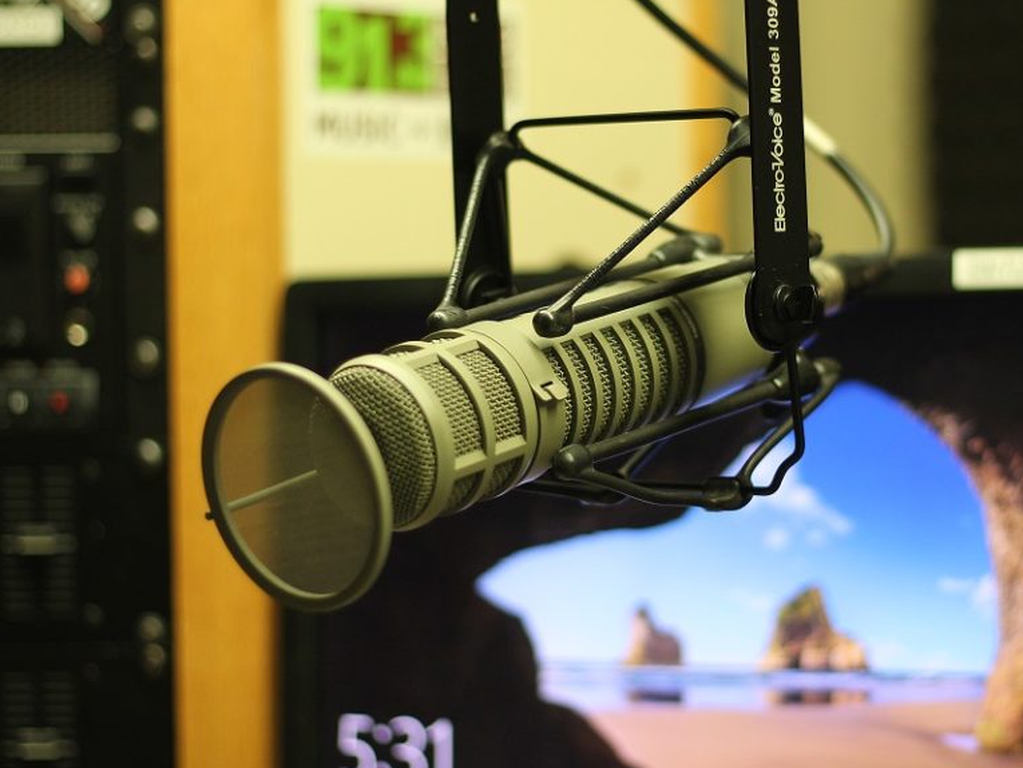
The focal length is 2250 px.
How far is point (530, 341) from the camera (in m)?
0.646
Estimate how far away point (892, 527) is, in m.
0.893
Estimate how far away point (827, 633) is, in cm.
89.6
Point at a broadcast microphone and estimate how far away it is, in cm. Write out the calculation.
Location: (449, 424)
Edges: (214, 511), (856, 276)
Apparent size = sqrt((856 - 214)**2 + (511 - 276)**2) = 684 px
Physical size ~ 18.8 cm
Distance = focal length * physical size / apparent size = 2250 * 18.8 / 684 = 61.8 cm
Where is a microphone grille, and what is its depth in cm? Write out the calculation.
Location: (452, 431)
Edges: (385, 351), (494, 495)
Apparent size = sqrt((494 - 385)**2 + (495 - 351)**2) = 181 px
Physical size ~ 4.9 cm
Distance = focal length * physical size / apparent size = 2250 * 4.9 / 181 = 60.9 cm
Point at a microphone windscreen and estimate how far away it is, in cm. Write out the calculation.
Location: (297, 487)
Edges: (253, 369), (340, 605)
Apparent size = sqrt((340 - 253)**2 + (605 - 369)**2) = 252 px
Physical size ~ 6.8 cm
Distance = focal length * physical size / apparent size = 2250 * 6.8 / 252 = 60.7 cm
